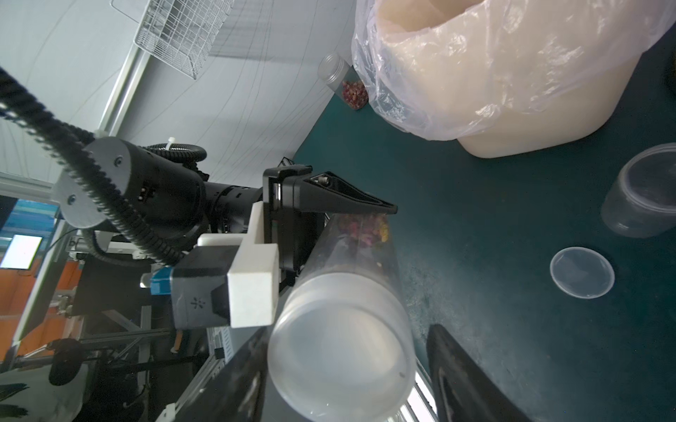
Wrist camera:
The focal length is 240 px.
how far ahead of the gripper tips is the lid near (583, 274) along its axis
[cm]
15.8 cm
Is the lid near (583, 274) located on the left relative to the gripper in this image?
no
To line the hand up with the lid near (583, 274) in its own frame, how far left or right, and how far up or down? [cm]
28.1 cm right and 10.8 cm down
